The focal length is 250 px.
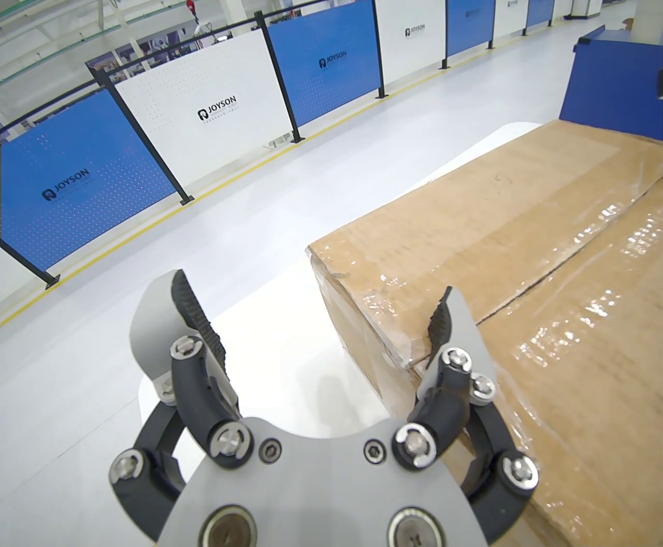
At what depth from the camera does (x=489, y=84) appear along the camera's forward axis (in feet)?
8.40

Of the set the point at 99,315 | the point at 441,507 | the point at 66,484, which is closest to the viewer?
the point at 441,507

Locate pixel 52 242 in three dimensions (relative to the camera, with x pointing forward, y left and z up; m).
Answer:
(1.864, 2.178, 0.296)

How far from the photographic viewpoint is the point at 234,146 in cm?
237.5

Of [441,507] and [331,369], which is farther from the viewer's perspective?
[331,369]

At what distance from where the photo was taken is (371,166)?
195.8cm

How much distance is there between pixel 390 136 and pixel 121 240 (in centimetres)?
258.9

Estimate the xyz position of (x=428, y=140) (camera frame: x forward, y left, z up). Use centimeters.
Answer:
(203.1, -89.8, 115.5)

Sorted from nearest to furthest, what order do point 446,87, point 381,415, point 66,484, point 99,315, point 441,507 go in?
point 441,507 < point 381,415 < point 66,484 < point 99,315 < point 446,87

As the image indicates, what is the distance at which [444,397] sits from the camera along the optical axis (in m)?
0.07

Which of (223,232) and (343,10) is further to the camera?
(343,10)

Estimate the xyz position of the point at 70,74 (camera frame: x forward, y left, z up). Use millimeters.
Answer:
(4700, 5425, 4417)

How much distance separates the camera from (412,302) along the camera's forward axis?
12.1cm

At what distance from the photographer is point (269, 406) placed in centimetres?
27.6

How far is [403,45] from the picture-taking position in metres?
2.85

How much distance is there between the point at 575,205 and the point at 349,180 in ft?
6.21

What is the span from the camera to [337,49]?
2473mm

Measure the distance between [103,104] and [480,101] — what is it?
10.751ft

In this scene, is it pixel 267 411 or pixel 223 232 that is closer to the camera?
pixel 267 411

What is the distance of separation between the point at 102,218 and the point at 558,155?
109.23 inches

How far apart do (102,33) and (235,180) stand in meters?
6.34

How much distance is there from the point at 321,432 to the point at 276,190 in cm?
203.6

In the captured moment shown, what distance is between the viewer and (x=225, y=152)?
2.35 metres
